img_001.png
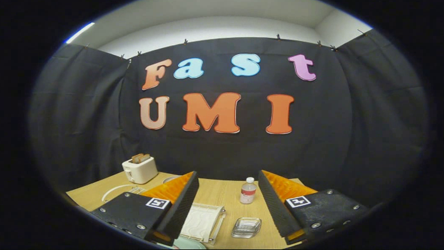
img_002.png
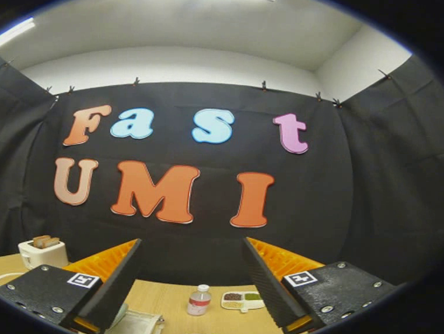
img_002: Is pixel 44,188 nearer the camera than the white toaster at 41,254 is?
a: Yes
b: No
b
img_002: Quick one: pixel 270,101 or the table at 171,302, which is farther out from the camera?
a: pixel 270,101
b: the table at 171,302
a
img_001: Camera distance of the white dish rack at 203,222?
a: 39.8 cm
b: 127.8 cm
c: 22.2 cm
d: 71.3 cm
a
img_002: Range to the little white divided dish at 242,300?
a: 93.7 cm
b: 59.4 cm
b
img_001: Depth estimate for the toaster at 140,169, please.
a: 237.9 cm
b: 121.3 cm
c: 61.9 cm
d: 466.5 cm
c
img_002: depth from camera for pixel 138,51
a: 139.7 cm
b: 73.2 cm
a
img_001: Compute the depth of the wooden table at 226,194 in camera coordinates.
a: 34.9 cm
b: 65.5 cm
b
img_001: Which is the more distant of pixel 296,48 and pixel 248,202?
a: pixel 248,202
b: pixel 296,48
b
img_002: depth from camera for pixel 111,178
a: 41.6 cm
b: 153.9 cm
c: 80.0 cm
c
